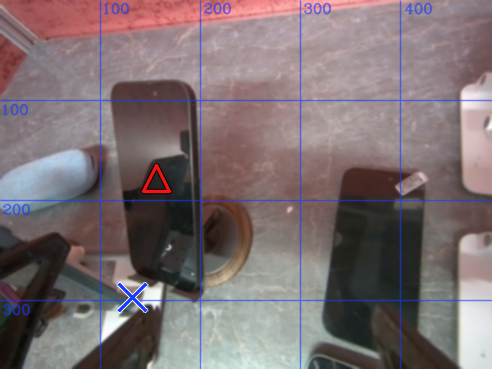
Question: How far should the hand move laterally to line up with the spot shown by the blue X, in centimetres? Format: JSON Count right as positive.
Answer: {"right_cm": -11.5}

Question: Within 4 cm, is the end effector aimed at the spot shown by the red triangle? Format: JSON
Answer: {"estimate": false}

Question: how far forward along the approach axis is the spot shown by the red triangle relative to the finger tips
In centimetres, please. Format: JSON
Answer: {"estimate_cm": 9.1}

